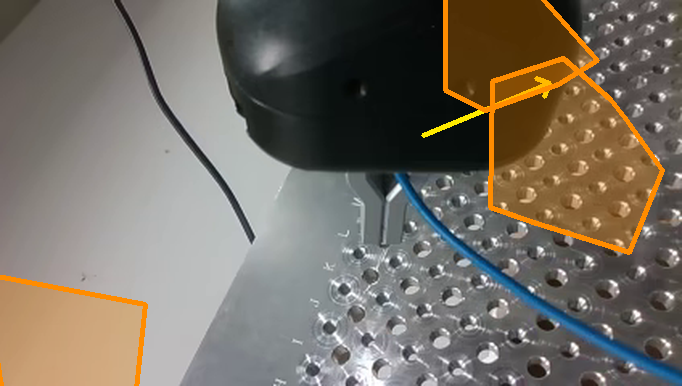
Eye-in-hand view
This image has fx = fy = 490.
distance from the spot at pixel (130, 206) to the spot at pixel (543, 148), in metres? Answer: 1.26 metres
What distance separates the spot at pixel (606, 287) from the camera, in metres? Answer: 0.21 metres
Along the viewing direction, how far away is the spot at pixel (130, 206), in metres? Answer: 1.32 metres
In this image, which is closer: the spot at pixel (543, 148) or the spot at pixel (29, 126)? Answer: the spot at pixel (543, 148)
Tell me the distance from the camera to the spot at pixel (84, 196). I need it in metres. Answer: 1.39 metres
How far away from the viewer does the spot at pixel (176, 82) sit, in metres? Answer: 1.57 metres
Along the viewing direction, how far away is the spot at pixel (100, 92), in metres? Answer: 1.64 metres
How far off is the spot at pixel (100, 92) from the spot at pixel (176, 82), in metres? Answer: 0.29 metres
